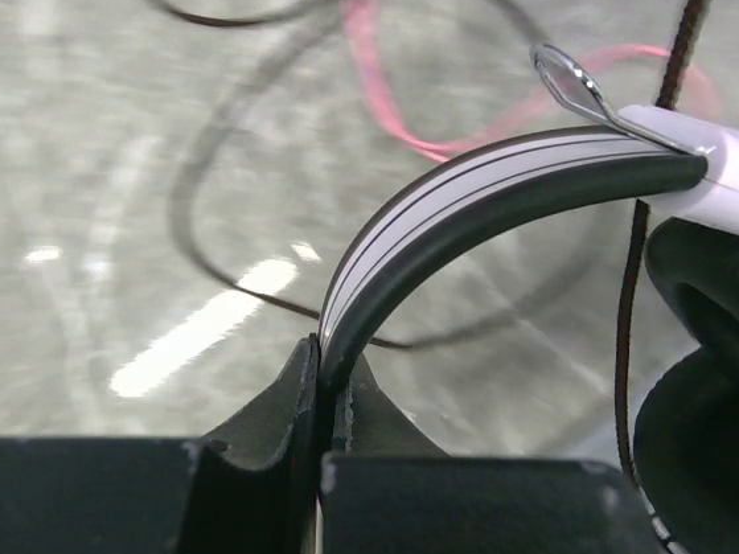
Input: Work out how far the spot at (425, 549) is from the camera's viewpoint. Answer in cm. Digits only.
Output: 3.1
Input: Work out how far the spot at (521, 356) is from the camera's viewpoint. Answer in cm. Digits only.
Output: 32.8
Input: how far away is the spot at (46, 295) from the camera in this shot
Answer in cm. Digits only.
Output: 32.5
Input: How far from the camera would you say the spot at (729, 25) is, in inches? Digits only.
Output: 13.5
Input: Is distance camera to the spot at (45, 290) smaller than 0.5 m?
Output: yep
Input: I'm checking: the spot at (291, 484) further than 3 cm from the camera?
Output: yep
